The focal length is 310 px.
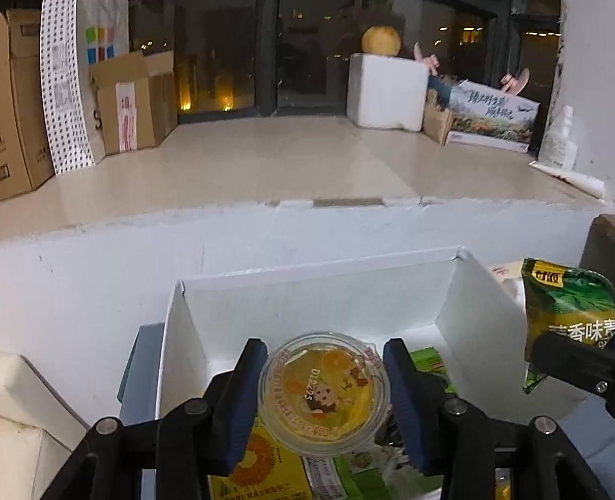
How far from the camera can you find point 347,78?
0.79 meters

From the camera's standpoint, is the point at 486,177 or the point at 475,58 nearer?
the point at 486,177

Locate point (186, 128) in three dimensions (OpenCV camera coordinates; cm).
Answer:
(-31.3, -31.2, 71.7)

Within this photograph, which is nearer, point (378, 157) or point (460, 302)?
point (460, 302)

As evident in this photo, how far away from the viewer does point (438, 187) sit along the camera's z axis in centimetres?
41.6

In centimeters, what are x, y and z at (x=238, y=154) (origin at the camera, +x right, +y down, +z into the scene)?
(-12.0, -16.6, 51.6)

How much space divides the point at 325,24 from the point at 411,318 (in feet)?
2.56

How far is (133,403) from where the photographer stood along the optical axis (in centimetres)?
26.8

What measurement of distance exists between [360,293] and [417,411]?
22.9 centimetres

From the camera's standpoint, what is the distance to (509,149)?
26.89 inches

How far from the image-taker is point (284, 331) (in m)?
0.31

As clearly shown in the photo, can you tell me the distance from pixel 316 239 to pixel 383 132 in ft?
1.37

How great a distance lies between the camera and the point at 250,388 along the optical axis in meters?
0.09

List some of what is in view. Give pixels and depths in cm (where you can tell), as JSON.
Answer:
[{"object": "white foam box", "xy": [388, 88], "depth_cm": 63.4}, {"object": "open white box", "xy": [311, 300], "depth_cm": 29.5}, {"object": "yellow packet", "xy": [255, 473], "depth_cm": 19.8}, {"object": "round clear jelly cup", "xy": [324, 397]}, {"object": "green bag", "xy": [568, 310], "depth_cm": 9.6}]

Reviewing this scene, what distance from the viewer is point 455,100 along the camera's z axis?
0.59 metres

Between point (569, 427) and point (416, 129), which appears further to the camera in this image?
point (416, 129)

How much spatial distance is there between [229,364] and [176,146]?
18.01 inches

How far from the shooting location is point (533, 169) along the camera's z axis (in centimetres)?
57.0
